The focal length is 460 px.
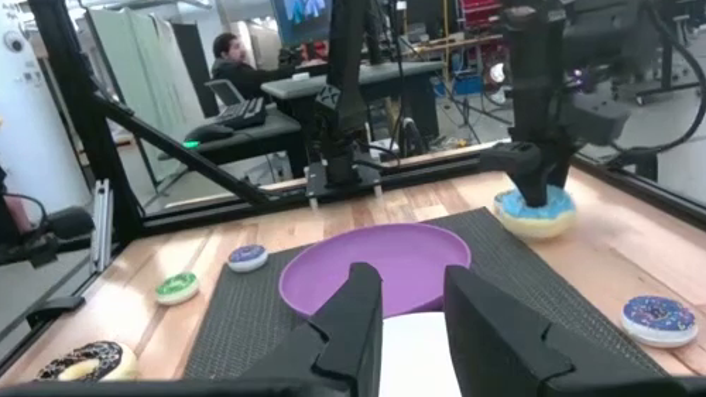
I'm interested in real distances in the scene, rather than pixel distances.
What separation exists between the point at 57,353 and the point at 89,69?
16.62 inches

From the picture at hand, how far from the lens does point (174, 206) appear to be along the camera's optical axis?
0.844 metres

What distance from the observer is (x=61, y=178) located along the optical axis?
334.6 cm

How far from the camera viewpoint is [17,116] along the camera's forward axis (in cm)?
308.8

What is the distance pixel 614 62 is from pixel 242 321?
43.1cm

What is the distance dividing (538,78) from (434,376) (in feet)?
1.018

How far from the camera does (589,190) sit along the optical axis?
0.617 metres

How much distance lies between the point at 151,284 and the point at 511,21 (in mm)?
524

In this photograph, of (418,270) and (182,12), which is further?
(182,12)

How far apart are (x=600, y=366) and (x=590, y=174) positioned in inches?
27.28

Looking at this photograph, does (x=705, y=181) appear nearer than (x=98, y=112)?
No

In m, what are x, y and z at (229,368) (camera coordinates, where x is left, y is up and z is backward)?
(0.107, -0.147, -0.400)

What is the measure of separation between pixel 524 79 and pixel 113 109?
593 mm

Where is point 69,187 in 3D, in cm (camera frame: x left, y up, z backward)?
(205.3, 8.0, -339.9)

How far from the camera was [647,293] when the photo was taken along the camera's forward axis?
38.1 cm

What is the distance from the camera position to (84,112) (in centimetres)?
70.2

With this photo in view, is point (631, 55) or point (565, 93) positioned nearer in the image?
point (631, 55)

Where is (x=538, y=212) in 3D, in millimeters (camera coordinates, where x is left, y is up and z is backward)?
(-207, -16, -505)

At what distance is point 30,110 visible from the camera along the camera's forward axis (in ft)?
10.381

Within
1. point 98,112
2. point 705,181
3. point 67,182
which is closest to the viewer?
point 98,112

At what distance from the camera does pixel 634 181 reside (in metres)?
0.584

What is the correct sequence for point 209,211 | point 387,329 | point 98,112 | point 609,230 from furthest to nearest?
point 209,211 → point 98,112 → point 609,230 → point 387,329

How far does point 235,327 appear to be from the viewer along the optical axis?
0.461 meters
